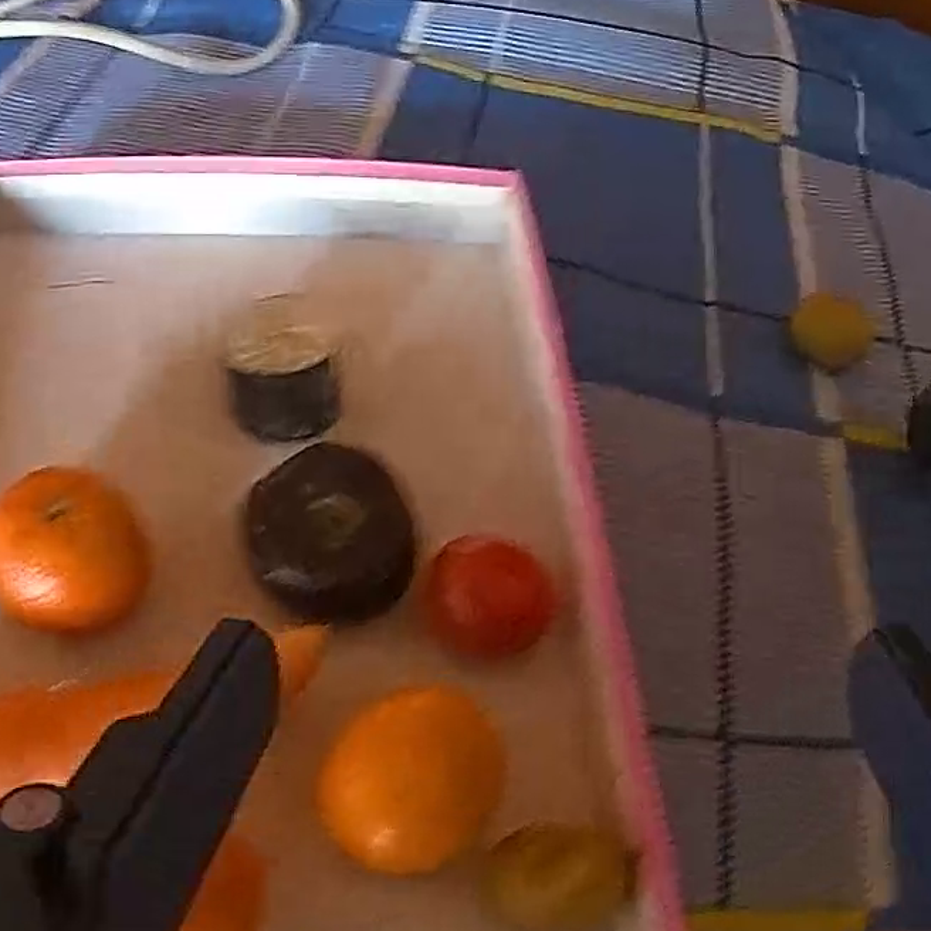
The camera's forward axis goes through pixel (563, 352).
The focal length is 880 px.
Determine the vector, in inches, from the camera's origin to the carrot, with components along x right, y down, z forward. (-4.1, 2.7, 5.4)
